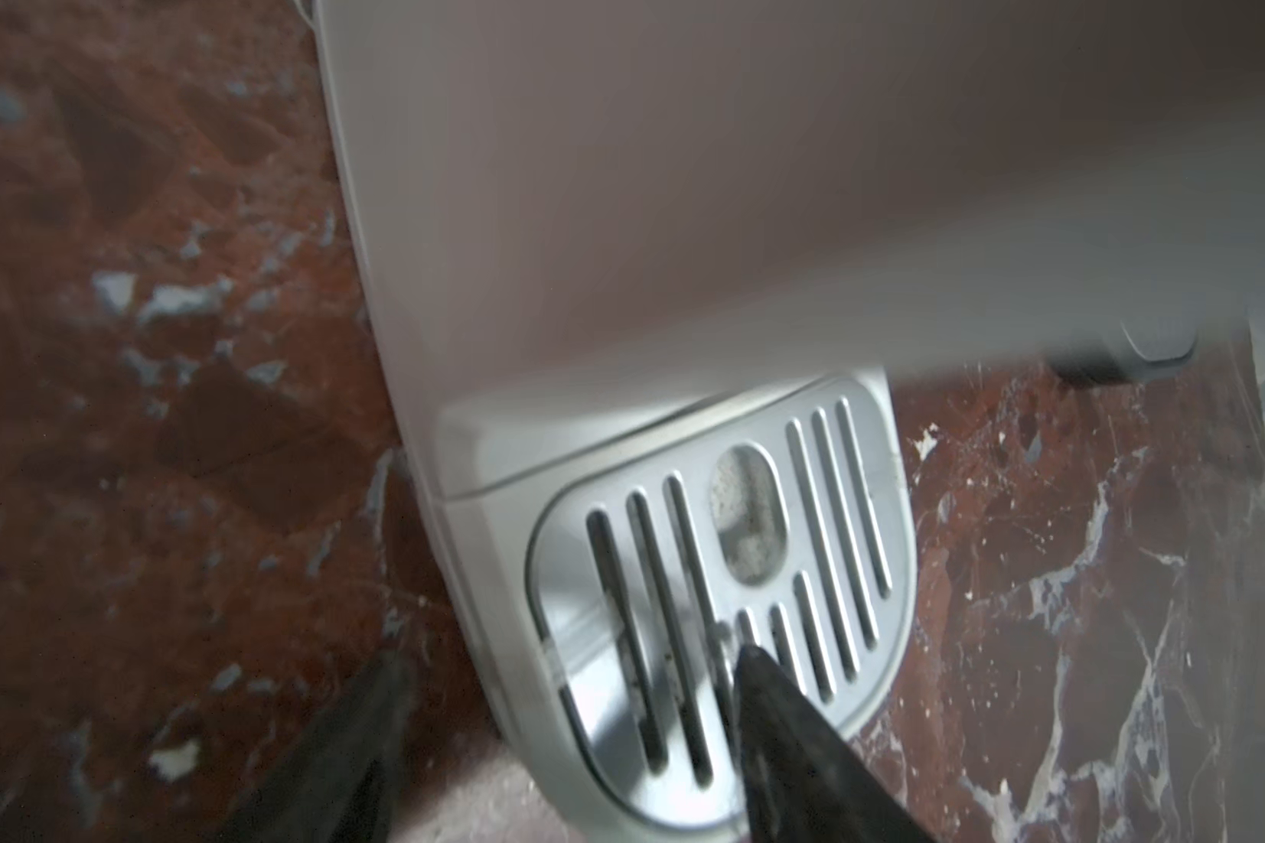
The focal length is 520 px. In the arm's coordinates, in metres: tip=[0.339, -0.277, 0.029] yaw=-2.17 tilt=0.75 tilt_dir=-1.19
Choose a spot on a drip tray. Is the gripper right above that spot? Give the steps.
Drip tray: pixel (745, 538)
Where the gripper would land: (566, 672)
Gap right in the image: about 0.039 m
Gap up in the image: about 0.021 m
Image right, in the arm's axes = (cos(yaw), sin(yaw)) = (cos(-2.17), sin(-2.17)) = (-0.564, -0.826)
Image up, in the arm's axes = (-sin(yaw), cos(yaw)) = (0.826, -0.564)
Move = gap right * image right + gap up * image up = 0.039 * (-0.564, -0.826) + 0.021 * (0.826, -0.564) = (-0.005, -0.044) m
Target = tip + move = (0.339, -0.277) + (-0.005, -0.044) = (0.334, -0.321) m
Distance to move = sqrt((-0.005)^2 + (-0.044)^2) = 0.044 m
Lined up (within 0.02 m)? 0.044 >= 0.02, so no
